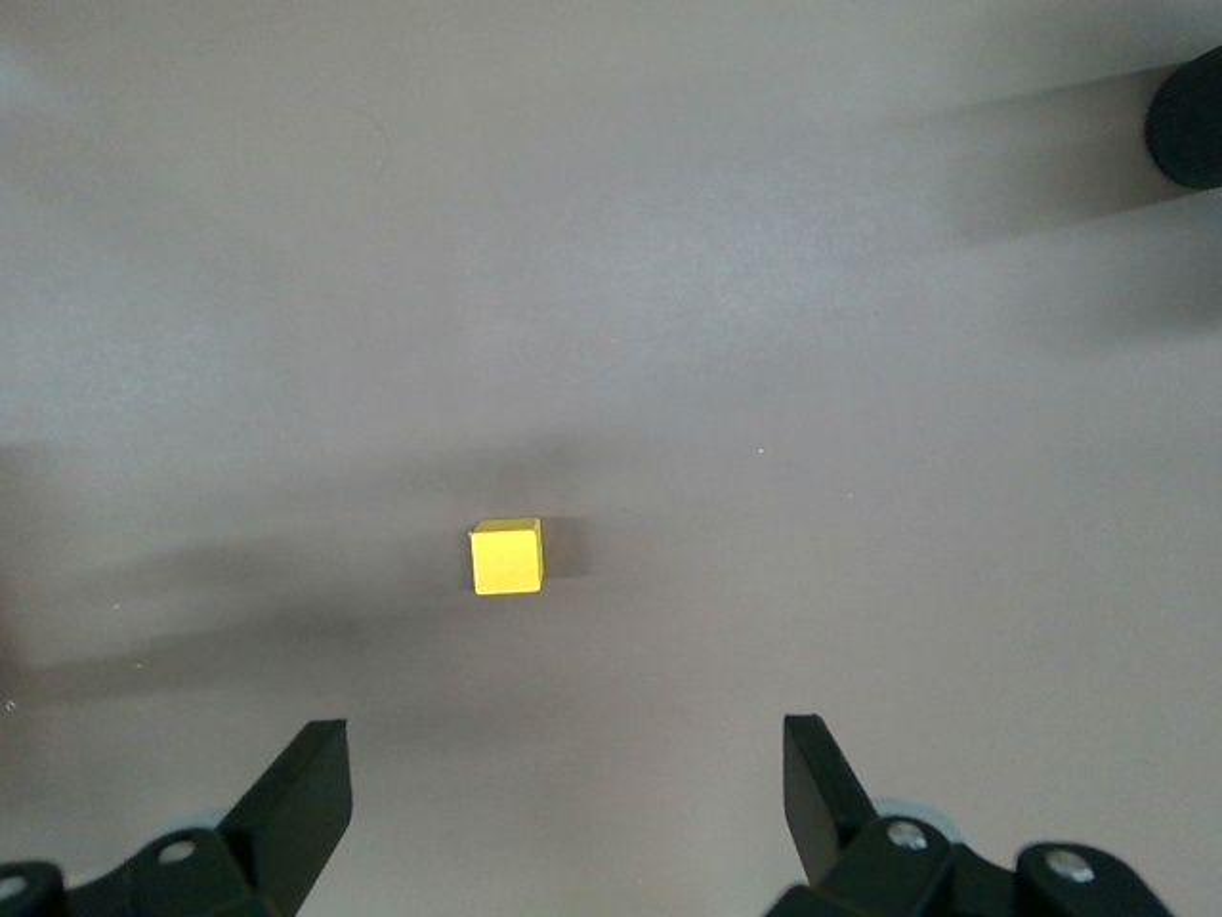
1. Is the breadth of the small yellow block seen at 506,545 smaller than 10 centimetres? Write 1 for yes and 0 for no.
1
